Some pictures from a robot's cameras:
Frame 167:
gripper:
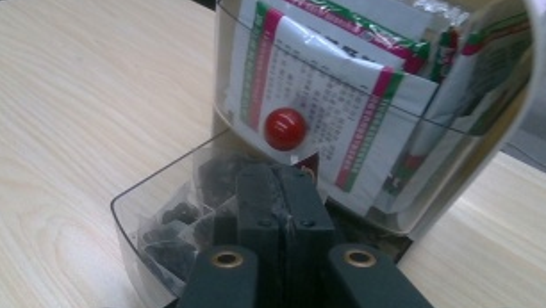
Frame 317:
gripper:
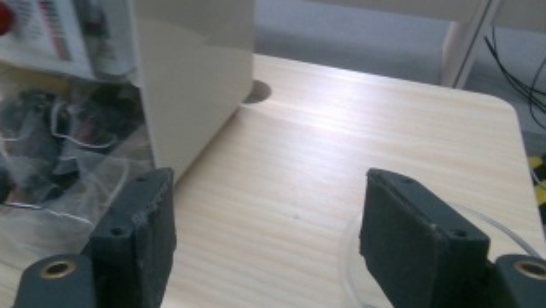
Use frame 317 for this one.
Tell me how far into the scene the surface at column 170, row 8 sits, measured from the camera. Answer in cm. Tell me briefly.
Maybe 19.7 cm.
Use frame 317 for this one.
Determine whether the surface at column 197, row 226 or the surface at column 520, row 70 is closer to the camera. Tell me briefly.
Should be the surface at column 197, row 226.
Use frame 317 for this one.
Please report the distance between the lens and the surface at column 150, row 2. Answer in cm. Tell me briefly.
Depth: 18.0 cm.
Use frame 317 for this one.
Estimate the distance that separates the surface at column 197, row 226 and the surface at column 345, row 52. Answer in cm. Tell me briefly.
About 180.5 cm.
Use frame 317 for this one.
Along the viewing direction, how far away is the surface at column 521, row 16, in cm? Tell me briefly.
It's about 134.6 cm away.
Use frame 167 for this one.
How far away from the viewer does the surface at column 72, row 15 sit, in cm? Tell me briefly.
Its depth is about 47.1 cm.
